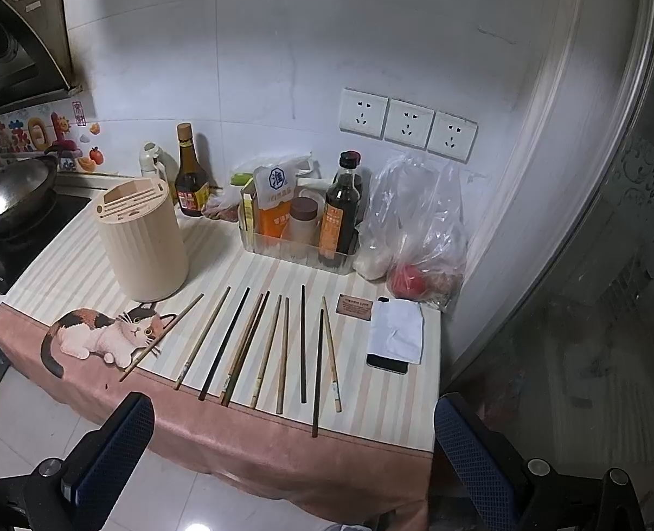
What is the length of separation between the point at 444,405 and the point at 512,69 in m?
0.614

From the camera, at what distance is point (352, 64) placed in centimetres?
53.6

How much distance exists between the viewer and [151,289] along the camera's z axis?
560 mm

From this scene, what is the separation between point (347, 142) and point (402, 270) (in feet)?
0.914

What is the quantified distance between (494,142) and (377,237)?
31.1 cm

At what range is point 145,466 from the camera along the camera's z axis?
937 mm

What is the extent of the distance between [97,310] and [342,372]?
1.617 ft

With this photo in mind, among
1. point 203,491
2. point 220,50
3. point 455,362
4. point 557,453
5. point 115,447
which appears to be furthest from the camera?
point 203,491

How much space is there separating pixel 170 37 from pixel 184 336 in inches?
24.46

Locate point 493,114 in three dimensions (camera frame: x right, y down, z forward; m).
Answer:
(0.316, -0.290, 0.531)

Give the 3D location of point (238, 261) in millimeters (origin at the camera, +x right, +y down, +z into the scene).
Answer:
(-184, -10, 688)

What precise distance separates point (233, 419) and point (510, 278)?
21.88 inches

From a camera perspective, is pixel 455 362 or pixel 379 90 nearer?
pixel 379 90

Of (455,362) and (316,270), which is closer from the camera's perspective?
(316,270)

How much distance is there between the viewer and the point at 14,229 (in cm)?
58.6

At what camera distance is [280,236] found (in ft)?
2.347

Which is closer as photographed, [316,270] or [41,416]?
[316,270]

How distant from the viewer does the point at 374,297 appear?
66.3 cm

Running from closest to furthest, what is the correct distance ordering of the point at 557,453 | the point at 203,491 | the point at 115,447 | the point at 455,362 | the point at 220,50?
the point at 115,447
the point at 557,453
the point at 220,50
the point at 455,362
the point at 203,491

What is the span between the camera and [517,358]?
0.616 metres

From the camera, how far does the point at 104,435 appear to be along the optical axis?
71 mm

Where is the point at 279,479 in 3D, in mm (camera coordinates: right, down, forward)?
(-68, 330, 439)

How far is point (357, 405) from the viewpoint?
498mm
